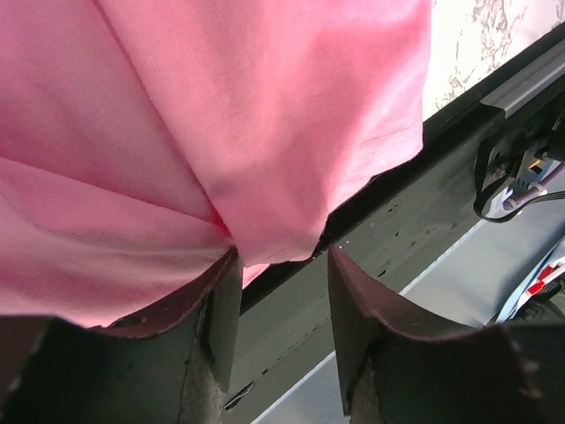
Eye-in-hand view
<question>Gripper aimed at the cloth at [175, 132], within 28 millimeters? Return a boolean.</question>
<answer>False</answer>
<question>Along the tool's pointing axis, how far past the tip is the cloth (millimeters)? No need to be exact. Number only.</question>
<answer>8</answer>
